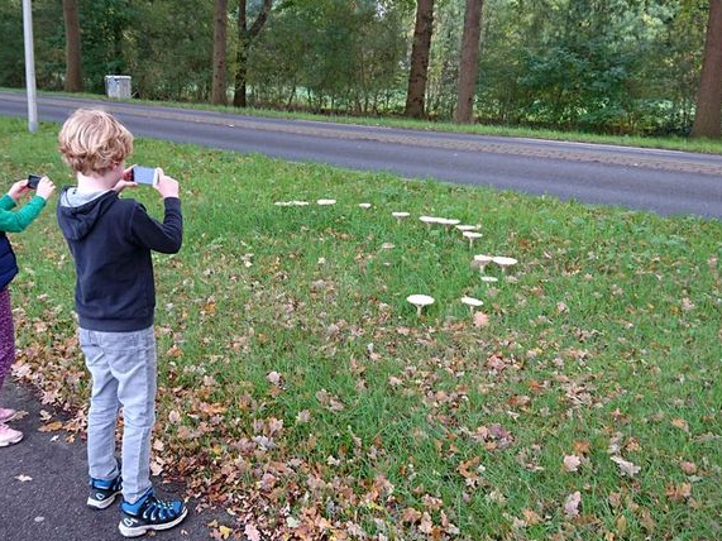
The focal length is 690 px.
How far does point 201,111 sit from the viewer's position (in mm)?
21643

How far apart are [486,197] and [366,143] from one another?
6.08m

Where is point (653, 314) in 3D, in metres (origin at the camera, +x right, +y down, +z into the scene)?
(2.31, 0.34, 5.81)

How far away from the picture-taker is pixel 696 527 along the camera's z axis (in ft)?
10.8

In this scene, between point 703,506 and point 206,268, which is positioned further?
point 206,268

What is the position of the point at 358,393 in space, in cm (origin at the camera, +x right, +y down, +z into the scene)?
(-2, 76, 431)

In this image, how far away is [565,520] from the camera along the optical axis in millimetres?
3299

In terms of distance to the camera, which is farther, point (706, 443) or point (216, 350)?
point (216, 350)

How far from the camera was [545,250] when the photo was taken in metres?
7.30

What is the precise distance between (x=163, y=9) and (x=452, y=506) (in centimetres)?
3278

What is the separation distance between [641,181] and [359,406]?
28.3 feet

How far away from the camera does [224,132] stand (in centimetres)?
1624

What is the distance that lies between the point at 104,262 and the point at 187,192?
22.1 ft

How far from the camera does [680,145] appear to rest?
1634 cm

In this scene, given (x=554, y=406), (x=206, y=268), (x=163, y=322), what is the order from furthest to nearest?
1. (x=206, y=268)
2. (x=163, y=322)
3. (x=554, y=406)

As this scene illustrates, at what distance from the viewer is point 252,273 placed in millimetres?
6548

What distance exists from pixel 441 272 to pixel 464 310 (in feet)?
2.72

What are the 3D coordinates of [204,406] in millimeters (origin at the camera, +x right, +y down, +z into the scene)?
(-964, 834, 4175)

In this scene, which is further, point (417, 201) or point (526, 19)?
point (526, 19)

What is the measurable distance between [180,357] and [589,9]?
80.7 ft

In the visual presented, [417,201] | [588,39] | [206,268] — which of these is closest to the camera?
[206,268]

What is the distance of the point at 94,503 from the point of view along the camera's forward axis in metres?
3.25

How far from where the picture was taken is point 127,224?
110 inches
